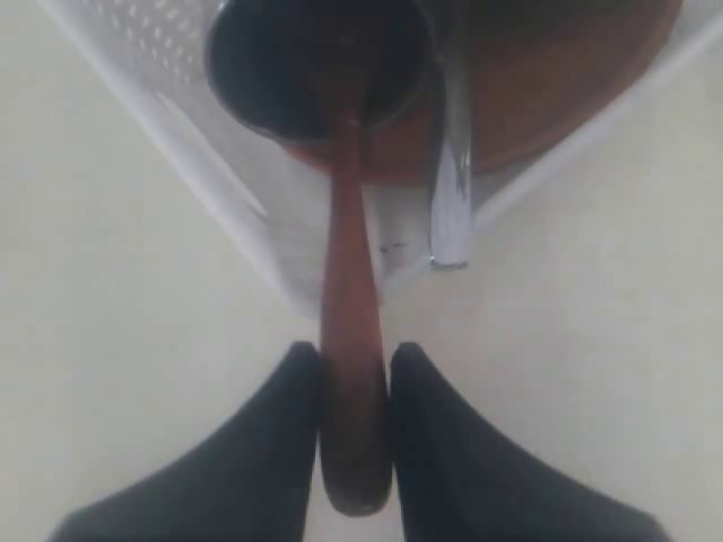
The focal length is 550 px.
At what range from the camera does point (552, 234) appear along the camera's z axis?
0.748 feet

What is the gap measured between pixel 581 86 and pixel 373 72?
0.06m

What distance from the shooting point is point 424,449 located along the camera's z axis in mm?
77

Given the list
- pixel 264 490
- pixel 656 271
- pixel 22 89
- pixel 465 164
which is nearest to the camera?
pixel 264 490

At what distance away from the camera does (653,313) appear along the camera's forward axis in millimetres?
219

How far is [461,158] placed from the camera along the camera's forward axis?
0.16 metres

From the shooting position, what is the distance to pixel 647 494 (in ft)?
0.69

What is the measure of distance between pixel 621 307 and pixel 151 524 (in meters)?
0.21

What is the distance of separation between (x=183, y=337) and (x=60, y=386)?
57 millimetres

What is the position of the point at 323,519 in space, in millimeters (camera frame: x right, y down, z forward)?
(-14, 108, 220)

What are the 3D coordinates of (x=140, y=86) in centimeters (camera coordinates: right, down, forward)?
(-10.1, -7.4, 25.8)

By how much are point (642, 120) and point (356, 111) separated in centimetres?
13.5

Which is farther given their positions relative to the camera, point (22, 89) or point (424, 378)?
point (22, 89)

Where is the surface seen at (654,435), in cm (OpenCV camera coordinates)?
(11.2, 7.2, 21.3)

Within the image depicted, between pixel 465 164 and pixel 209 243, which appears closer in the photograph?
pixel 465 164

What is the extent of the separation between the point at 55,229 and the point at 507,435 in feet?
0.70

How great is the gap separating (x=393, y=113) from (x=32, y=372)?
194mm

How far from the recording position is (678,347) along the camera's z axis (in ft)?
0.71

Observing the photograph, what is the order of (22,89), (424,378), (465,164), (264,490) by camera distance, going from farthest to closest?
(22,89)
(465,164)
(424,378)
(264,490)

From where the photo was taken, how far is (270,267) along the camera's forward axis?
23.7 centimetres

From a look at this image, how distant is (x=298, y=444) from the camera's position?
75 millimetres

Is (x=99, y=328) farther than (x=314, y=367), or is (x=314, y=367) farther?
(x=99, y=328)

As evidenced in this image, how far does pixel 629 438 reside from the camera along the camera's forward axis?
21.4cm
